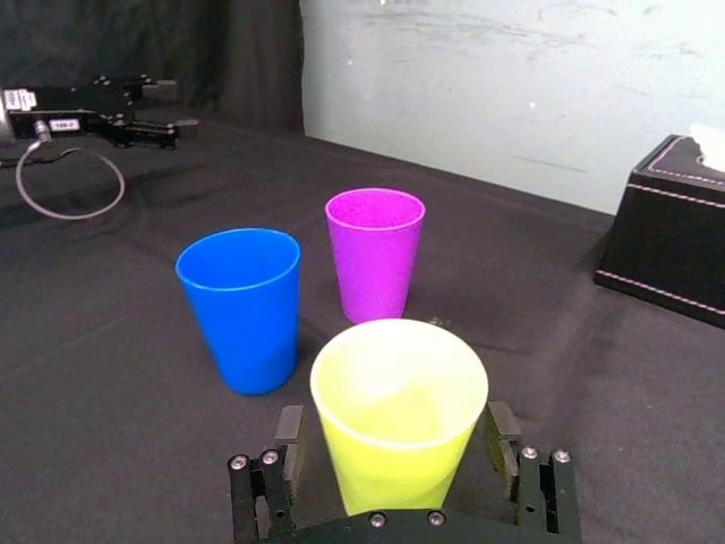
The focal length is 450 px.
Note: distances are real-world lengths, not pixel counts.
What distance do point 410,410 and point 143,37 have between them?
2.855 ft

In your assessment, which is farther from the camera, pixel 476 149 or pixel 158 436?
pixel 476 149

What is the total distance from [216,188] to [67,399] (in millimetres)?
322

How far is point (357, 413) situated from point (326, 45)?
3.069 feet

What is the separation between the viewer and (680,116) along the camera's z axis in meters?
0.602

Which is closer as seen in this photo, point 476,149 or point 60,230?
point 60,230

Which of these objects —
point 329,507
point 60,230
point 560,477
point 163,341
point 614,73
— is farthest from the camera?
point 614,73

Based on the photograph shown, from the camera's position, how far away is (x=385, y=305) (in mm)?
300

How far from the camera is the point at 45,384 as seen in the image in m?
0.265

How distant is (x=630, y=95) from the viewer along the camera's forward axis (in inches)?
24.78

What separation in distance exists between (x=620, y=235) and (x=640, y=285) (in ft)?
0.139

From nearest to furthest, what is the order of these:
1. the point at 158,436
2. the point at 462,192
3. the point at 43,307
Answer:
the point at 158,436 → the point at 43,307 → the point at 462,192

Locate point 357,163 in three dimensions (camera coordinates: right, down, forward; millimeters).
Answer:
(-13, -155, 601)

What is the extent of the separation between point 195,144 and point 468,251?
1.554ft

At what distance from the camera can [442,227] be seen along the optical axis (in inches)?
17.51

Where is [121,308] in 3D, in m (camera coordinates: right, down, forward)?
(-0.182, 0.022, 0.329)

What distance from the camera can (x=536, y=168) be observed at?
0.762 meters

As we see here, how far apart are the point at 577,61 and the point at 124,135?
0.619 metres

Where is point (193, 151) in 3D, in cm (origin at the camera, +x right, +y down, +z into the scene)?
(-25.2, -18.5, 64.3)

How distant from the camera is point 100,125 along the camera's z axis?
0.401 meters

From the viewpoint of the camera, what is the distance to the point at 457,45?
763 mm

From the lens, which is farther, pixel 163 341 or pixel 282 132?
pixel 282 132

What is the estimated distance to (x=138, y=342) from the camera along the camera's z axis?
0.976 ft
